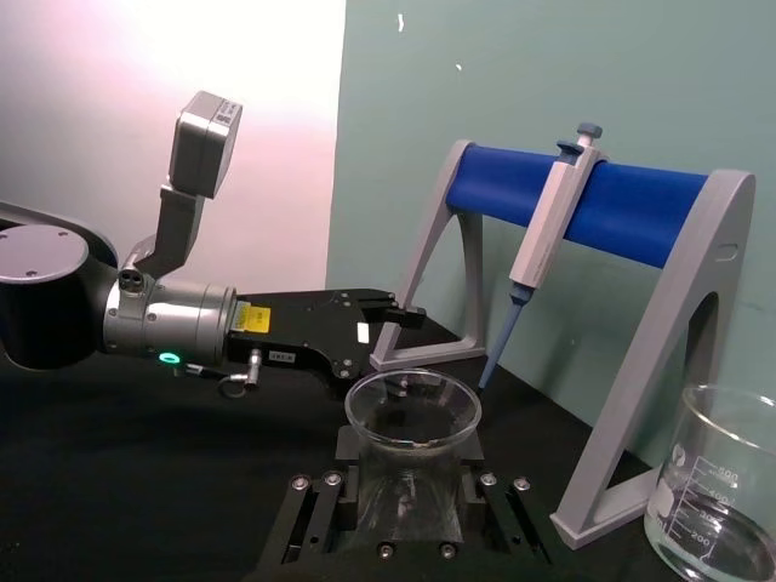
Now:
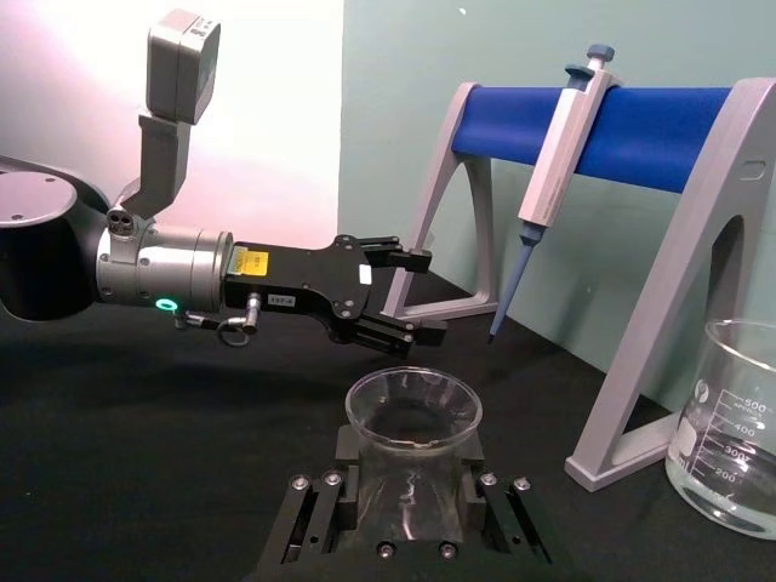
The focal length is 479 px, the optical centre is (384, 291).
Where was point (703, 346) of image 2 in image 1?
[681, 409]
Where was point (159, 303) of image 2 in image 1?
[162, 357]
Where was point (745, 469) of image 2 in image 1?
[718, 530]
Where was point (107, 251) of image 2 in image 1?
[115, 306]
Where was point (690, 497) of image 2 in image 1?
[666, 556]
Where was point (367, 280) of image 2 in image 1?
[365, 339]
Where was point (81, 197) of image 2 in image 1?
[92, 250]
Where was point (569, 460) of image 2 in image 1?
[552, 516]
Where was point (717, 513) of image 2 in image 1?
[690, 573]
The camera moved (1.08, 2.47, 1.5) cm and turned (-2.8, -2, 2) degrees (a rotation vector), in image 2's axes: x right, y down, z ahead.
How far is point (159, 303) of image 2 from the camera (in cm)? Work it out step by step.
Match in image 1: (162, 357)
Lens distortion: small
Without the rotation = (162, 357) rotated by (2.8, 2, -2) degrees = (185, 340)
Disparity in y = 340 - 303 = 37 px
Pixels from centre = 340 - 291 = 49 px
Depth = (focal length * move down - pixels from centre * move ahead) / disparity = (479 * 2.47 - 49 * 1.5) / 37 = (1183.13 - 73.5) / 37 = 1109.63 / 37 = 30.0 cm
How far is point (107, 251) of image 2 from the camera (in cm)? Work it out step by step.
Match in image 1: (115, 306)
Lens distortion: small
Without the rotation = (115, 306) rotated by (2.8, 2, -2) degrees = (137, 291)
Disparity in y = 291 - 251 = 40 px
Pixels from centre = 291 - 291 = 0 px
Depth = (focal length * move down - pixels from centre * move ahead) / disparity = (479 * 2.47 - 0 * 1.5) / 40 = (1183.13 - 0) / 40 = 1183.13 / 40 = 29.6 cm
